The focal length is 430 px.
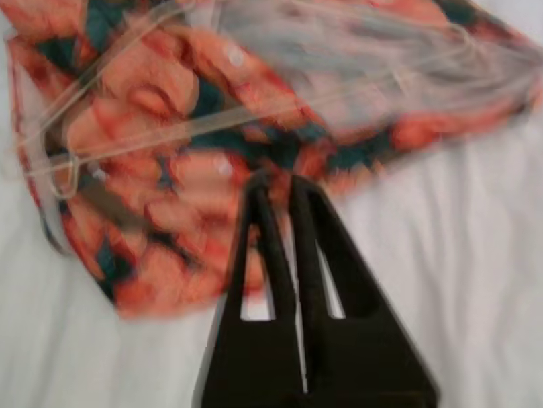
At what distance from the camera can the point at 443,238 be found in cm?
38.7

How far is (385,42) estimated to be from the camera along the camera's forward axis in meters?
0.35

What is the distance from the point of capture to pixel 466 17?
1.185 feet

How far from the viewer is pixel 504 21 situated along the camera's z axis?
15.37 inches

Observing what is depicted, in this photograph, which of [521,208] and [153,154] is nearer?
[153,154]

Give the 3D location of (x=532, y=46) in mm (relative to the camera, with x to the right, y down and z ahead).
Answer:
(208, -126, 353)

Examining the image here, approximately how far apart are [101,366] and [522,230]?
39.6 centimetres

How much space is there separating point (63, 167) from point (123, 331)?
5.87 inches

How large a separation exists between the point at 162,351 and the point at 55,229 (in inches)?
5.51

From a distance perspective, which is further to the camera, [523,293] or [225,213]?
[523,293]

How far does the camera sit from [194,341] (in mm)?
371

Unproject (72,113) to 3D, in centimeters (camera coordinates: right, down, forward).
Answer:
(-16.4, -7.4, 34.6)

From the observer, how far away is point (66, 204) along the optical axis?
358mm

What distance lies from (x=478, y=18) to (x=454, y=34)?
0.03 m

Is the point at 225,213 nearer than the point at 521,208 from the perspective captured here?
Yes

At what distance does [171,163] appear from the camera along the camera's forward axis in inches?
13.43

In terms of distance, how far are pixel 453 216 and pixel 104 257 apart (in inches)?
11.96

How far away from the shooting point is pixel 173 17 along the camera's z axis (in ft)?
1.12

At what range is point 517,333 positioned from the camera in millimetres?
398

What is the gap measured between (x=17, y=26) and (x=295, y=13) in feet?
0.73

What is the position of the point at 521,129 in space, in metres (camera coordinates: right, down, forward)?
(0.225, -0.067, 0.399)
